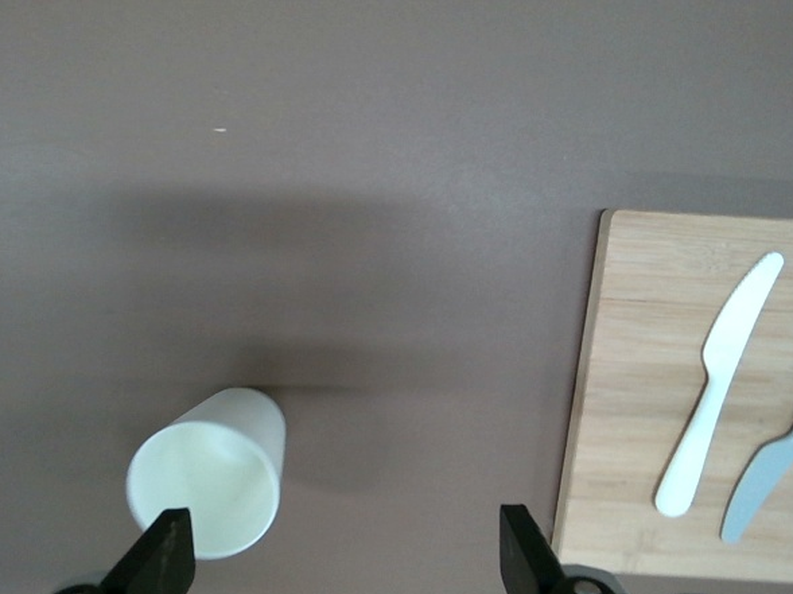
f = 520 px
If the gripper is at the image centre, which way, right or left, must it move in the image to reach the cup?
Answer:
left
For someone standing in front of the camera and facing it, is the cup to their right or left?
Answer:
right
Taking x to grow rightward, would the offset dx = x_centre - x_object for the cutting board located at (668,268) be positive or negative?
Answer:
negative
